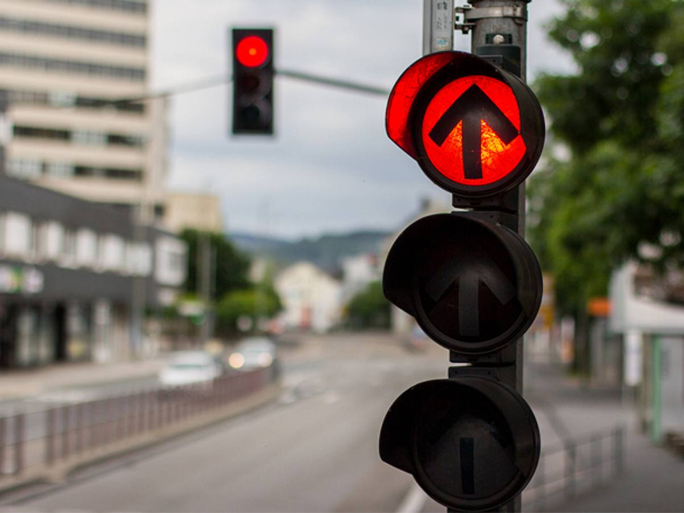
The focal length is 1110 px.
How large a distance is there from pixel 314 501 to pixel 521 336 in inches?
517

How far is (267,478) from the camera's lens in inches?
745

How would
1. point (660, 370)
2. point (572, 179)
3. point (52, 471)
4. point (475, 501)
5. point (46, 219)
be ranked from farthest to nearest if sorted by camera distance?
point (46, 219) → point (572, 179) → point (660, 370) → point (52, 471) → point (475, 501)

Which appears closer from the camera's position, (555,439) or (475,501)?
(475,501)

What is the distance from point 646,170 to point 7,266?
36.1m

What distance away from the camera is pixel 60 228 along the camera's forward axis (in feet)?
179

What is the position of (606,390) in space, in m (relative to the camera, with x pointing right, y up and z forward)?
(11.55, -5.85, 48.35)

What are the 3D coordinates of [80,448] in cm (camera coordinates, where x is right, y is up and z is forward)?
(-471, -346, 1995)

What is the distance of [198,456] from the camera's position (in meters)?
22.4

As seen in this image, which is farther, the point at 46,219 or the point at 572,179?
the point at 46,219

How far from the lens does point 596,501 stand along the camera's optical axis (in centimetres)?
1587

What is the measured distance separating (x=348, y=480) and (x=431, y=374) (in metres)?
44.6

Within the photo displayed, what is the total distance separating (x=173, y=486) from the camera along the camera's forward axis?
17.6 metres

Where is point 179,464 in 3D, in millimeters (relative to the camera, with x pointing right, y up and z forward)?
(-3050, -3910, 20859)

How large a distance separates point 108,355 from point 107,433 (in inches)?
1677

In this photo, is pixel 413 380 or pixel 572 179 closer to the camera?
pixel 572 179

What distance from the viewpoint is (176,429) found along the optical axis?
2617 centimetres

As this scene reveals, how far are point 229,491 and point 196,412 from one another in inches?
493

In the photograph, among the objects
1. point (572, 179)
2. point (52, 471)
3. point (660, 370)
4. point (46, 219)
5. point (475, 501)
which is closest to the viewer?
point (475, 501)

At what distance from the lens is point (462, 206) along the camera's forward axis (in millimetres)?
3758

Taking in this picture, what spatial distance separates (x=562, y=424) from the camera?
2995cm

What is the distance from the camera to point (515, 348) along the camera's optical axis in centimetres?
374

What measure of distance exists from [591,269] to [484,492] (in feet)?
132
